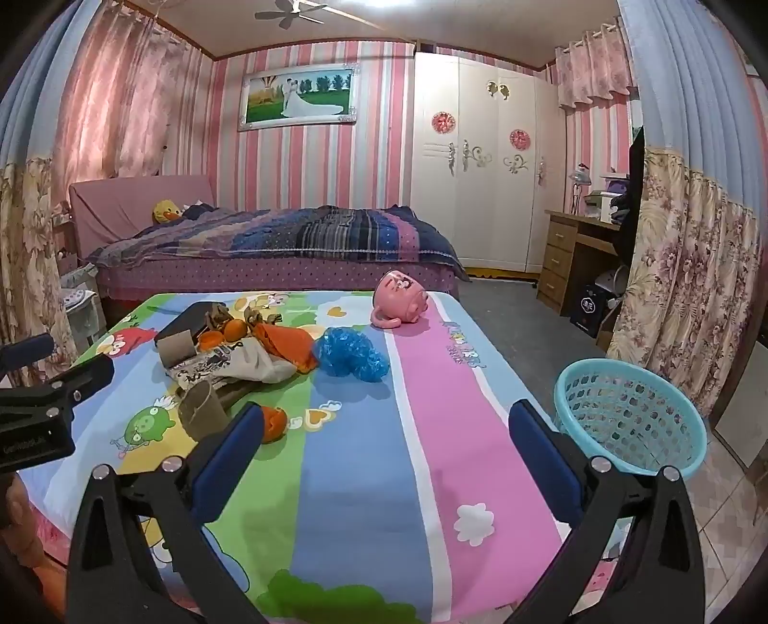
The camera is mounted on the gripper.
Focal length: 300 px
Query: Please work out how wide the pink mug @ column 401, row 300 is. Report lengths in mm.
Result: roughly 84 mm
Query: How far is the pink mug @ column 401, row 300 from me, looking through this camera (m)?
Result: That's 0.47 m.
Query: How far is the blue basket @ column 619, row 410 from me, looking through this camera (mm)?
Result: Close to 352 mm.
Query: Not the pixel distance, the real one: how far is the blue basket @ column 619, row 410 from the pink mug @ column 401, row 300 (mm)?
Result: Approximately 418 mm.
